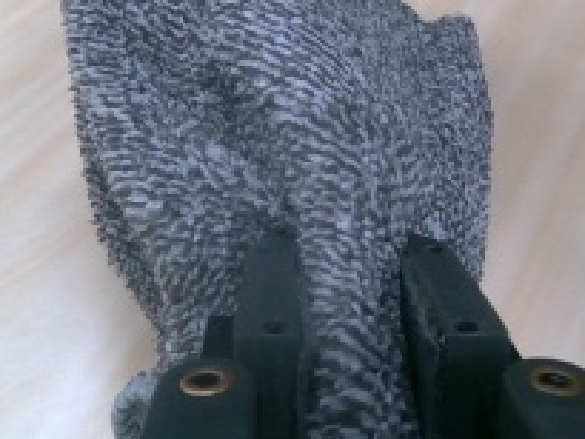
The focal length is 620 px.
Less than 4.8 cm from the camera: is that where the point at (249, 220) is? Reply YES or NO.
NO.
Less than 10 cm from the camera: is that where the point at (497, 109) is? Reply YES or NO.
NO.
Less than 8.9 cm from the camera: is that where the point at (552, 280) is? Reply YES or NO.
NO.
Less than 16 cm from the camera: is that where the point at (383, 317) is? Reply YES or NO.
YES.
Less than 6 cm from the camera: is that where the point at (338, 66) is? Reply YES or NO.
NO.
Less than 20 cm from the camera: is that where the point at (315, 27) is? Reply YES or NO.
YES.
